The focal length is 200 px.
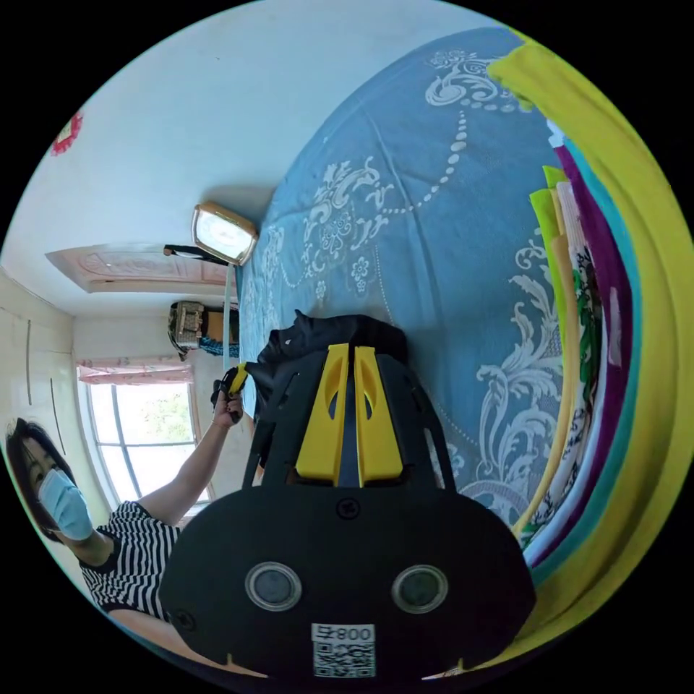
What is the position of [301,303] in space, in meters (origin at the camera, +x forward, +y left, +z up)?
(0.514, 0.128, 0.131)

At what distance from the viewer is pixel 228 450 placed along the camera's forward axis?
10.406 ft

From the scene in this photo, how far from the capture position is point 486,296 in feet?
0.57

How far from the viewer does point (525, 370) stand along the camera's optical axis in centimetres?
14.3

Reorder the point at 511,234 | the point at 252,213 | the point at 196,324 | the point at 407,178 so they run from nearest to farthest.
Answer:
the point at 511,234 → the point at 407,178 → the point at 252,213 → the point at 196,324

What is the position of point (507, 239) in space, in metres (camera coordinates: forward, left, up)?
(0.147, -0.156, 0.113)

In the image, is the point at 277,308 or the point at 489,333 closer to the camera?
the point at 489,333

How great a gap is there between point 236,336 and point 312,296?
2.72 meters

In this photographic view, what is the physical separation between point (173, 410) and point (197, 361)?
1083 millimetres

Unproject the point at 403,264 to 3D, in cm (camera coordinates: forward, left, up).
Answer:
(25.7, -7.1, 12.0)

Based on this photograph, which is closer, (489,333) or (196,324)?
(489,333)

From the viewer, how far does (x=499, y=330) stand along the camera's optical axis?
6.43 inches

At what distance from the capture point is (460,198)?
0.18 metres

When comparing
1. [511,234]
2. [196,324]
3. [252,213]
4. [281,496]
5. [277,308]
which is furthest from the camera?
[196,324]

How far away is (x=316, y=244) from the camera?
45.3cm

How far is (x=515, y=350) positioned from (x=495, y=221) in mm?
135

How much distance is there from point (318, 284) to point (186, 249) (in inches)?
59.10

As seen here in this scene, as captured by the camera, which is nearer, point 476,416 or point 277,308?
point 476,416

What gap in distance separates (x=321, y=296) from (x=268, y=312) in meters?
0.41

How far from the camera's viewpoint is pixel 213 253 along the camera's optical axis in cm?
111.6

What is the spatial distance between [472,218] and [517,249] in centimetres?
6.5

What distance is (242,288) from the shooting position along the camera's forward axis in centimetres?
123.8

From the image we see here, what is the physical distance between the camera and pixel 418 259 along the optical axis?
0.776 ft
